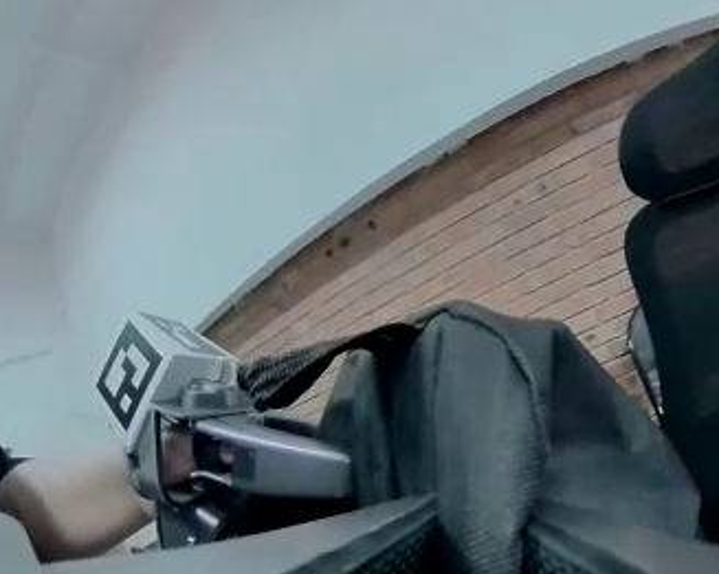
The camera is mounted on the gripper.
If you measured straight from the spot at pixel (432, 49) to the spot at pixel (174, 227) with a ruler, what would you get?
118.1 cm.
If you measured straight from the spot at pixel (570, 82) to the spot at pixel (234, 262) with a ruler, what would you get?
121.9 cm.
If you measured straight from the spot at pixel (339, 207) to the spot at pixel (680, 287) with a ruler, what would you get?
88.9 cm.
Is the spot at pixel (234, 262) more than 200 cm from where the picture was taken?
No.
